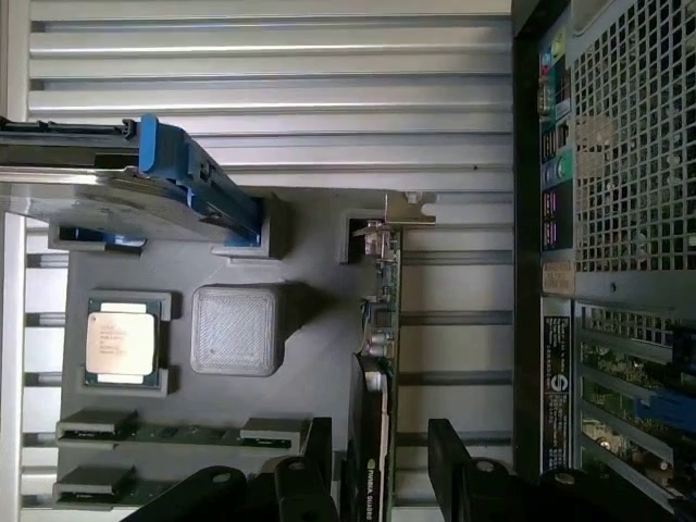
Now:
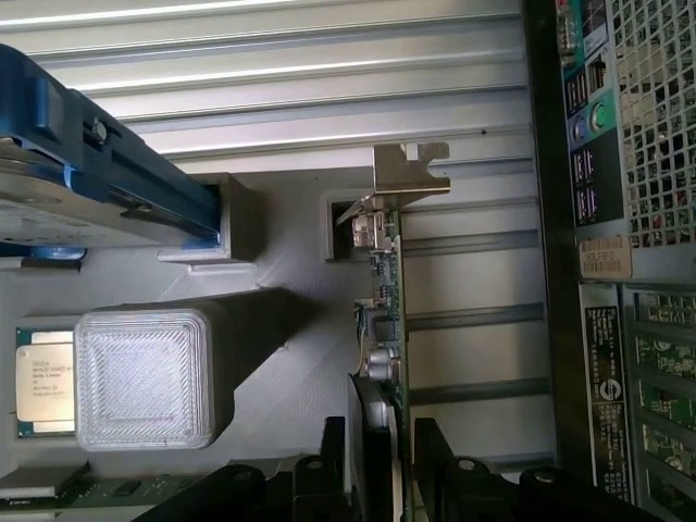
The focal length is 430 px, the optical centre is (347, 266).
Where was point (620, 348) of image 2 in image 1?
[569, 350]
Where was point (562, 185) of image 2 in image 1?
[534, 217]
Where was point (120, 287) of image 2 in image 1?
[171, 271]
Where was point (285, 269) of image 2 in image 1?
[306, 267]
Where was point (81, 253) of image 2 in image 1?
[142, 242]
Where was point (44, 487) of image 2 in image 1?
[106, 424]
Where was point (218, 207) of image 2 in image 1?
[260, 215]
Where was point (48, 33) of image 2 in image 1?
[127, 60]
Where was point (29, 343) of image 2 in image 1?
[99, 310]
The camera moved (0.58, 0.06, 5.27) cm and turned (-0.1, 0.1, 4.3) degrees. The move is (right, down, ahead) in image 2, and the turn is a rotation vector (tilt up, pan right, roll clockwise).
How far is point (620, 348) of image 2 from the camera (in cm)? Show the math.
Same point in image 1: (569, 350)
Lens distortion: small
Corrected for the turn = (569, 350) rotated by (0.1, -0.1, -4.3) degrees = (574, 332)
Shift in x = 574 - 620 = -46 px
Pixels from centre = 574 - 347 = 227 px
Depth = (focal length * move right - pixels from centre * move ahead) / shift = (430 * 0.58 - 227 * 5.27) / (-46) = (249.4 - 1196.29) / (-46) = -946.89 / (-46) = 20.6 cm
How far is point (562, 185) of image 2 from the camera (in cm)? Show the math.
Same point in image 1: (534, 217)
Lens distortion: small
Corrected for the turn = (534, 217) rotated by (0.1, -0.1, -4.3) degrees = (529, 202)
Shift in x = 529 - 562 = -33 px
Pixels from centre = 529 - 347 = 182 px
Depth = (focal length * move right - pixels from centre * move ahead) / shift = (430 * 0.58 - 182 * 5.27) / (-33) = (249.4 - 959.14) / (-33) = -709.74 / (-33) = 21.5 cm
